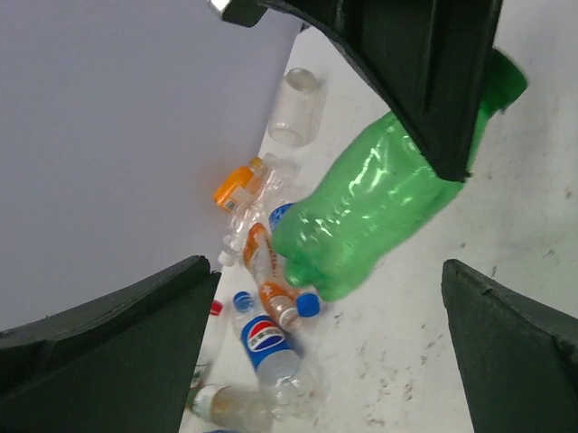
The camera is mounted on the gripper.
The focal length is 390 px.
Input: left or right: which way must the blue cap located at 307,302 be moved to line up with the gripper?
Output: Right
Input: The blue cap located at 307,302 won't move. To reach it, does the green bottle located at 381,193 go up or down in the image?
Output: Down
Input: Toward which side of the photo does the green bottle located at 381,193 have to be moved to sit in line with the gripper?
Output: Left
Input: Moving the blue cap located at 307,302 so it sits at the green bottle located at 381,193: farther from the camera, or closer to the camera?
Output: Closer
